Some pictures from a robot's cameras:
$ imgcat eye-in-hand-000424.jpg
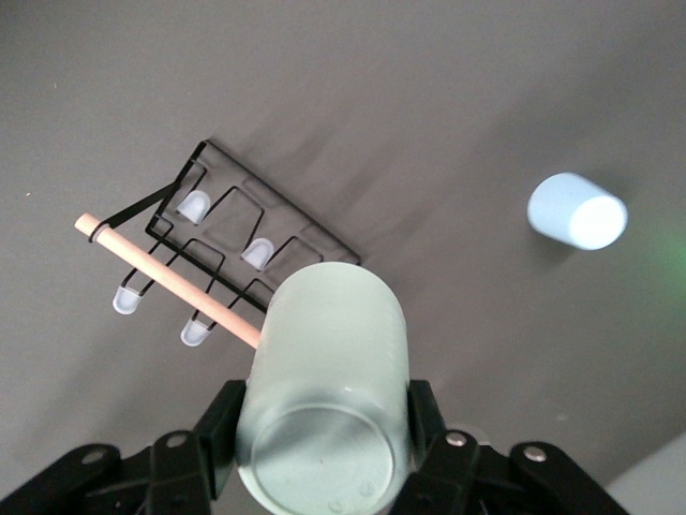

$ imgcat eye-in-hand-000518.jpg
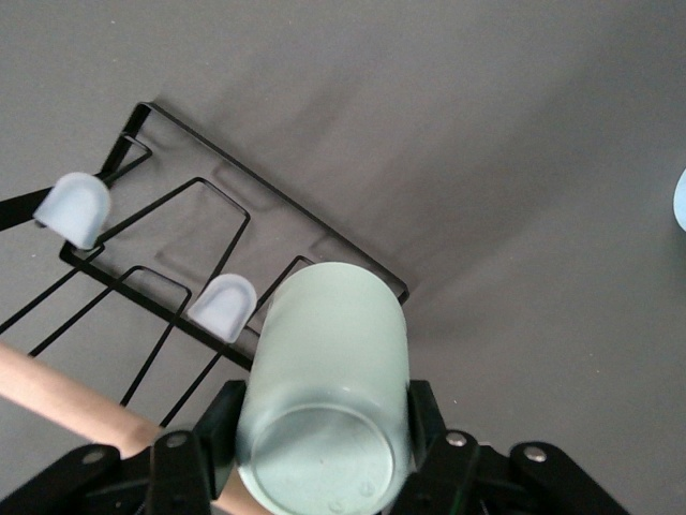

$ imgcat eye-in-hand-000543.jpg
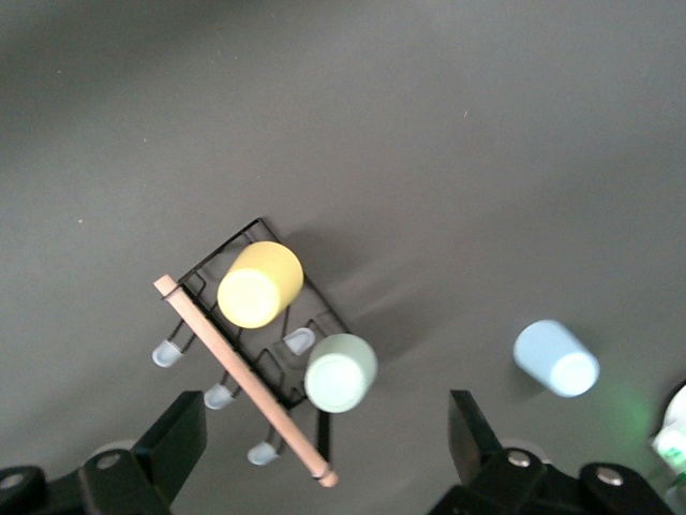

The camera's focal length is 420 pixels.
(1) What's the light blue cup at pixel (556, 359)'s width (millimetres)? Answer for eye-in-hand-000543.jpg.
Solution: 72mm.
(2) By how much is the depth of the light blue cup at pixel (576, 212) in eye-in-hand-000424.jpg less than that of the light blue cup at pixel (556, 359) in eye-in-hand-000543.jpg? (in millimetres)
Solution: 77mm.
